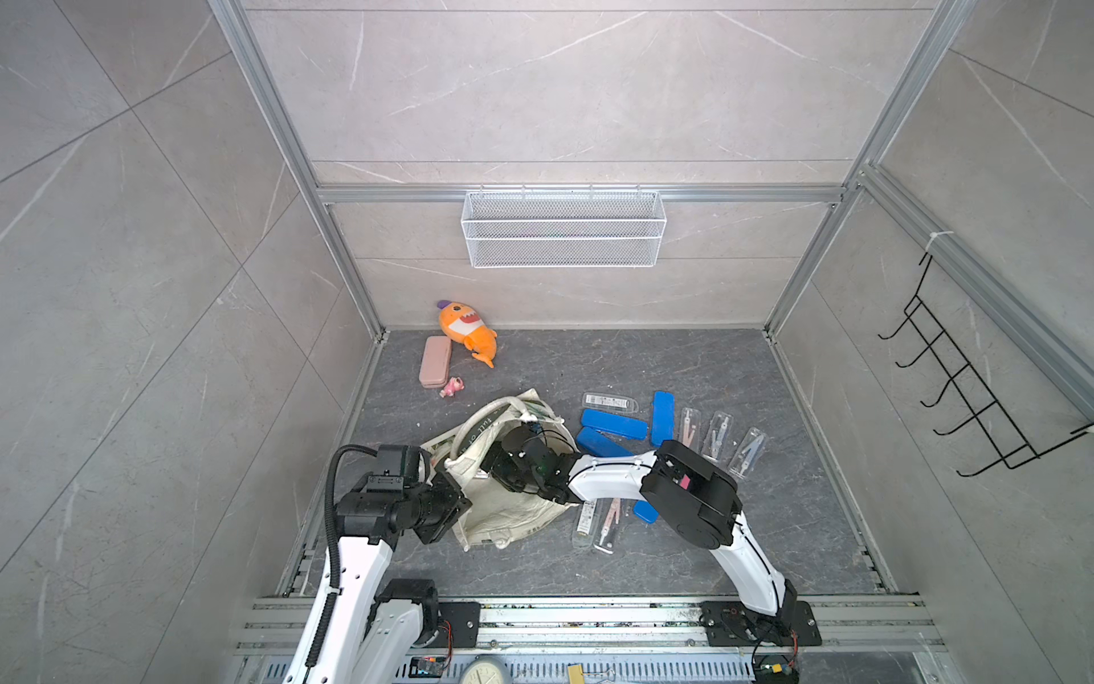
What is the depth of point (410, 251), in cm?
106.9
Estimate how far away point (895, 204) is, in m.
0.793
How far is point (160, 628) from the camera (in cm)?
59.7
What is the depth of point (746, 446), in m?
0.979
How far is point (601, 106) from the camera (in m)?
0.807
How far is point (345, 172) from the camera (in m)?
0.912
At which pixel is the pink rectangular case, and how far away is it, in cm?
(435, 361), 112.6 cm
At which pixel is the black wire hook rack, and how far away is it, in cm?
(1012, 451), 59.1 cm
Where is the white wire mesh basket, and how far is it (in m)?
(558, 233), 0.901 m
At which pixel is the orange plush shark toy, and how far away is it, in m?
(461, 324), 1.128 m
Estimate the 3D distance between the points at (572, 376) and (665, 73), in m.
0.690
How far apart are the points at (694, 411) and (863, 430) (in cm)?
36.6
